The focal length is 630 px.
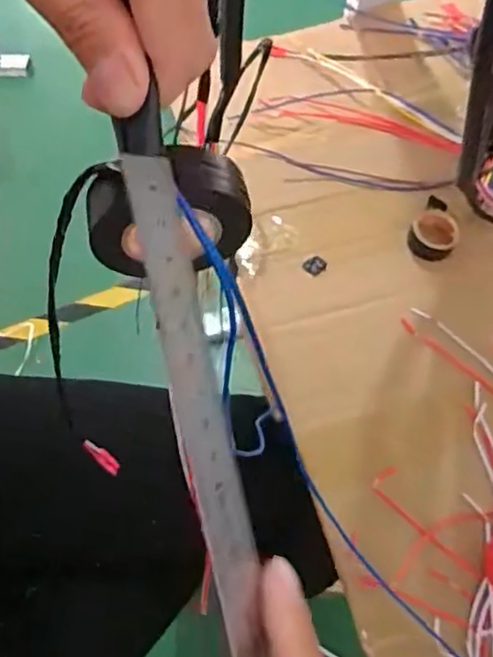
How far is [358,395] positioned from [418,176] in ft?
0.679

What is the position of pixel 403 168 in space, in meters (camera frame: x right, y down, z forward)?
(0.131, -0.136, 0.560)

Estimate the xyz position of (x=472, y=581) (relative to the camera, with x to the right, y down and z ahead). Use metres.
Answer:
(0.140, 0.160, 0.422)

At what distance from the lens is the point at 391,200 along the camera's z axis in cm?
54.7

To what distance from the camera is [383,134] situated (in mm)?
579

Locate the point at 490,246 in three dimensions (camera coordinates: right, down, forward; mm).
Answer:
(190, -66, 529)

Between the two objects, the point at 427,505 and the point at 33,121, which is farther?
the point at 33,121

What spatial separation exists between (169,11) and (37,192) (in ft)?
4.163

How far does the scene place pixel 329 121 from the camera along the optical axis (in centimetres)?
58.8

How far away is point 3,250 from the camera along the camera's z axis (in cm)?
126.1

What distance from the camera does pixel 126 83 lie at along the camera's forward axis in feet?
0.593

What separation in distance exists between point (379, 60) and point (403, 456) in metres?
0.390

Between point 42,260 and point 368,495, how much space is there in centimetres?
100.5

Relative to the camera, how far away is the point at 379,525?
43.3 cm

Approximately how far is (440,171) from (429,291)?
0.115 metres

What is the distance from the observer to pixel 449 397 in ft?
1.554

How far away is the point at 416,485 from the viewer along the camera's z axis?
1.464 ft

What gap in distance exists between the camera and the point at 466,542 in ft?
1.419

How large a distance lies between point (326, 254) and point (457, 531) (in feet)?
0.736

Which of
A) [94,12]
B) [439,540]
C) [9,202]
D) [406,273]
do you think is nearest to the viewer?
[94,12]

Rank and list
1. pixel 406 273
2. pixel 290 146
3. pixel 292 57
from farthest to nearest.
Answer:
pixel 292 57, pixel 290 146, pixel 406 273

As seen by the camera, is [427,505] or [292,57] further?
[292,57]
